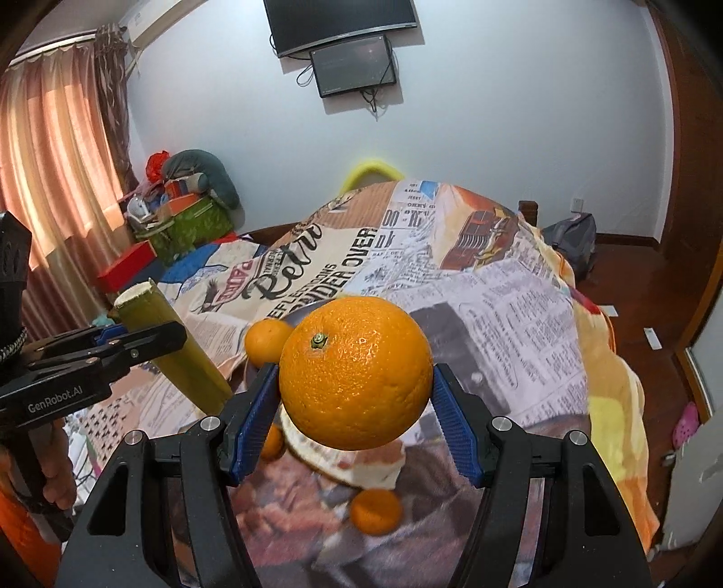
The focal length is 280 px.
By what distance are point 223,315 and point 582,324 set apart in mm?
533

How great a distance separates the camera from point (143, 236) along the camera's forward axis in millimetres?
1404

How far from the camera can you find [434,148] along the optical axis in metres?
1.275

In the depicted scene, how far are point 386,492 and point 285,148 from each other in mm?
1655

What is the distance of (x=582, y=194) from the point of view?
3.845ft

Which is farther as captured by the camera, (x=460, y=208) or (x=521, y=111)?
(x=521, y=111)

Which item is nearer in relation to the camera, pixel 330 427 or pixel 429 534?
pixel 330 427

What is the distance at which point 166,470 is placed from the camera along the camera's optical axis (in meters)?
0.059

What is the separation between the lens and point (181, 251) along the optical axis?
56.68 inches

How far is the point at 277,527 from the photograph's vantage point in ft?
0.532

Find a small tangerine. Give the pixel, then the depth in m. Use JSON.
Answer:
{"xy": [374, 511], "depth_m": 0.151}

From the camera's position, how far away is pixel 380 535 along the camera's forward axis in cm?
15.1

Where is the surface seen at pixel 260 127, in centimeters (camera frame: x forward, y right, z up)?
(134.1, -54.2, 100.7)

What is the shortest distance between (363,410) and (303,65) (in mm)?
1642

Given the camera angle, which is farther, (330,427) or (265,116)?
(265,116)

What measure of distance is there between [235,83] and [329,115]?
2.094ft

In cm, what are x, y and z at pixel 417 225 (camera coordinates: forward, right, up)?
(57.2, 13.8, 15.9)

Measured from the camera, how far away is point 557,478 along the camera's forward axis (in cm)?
5.2
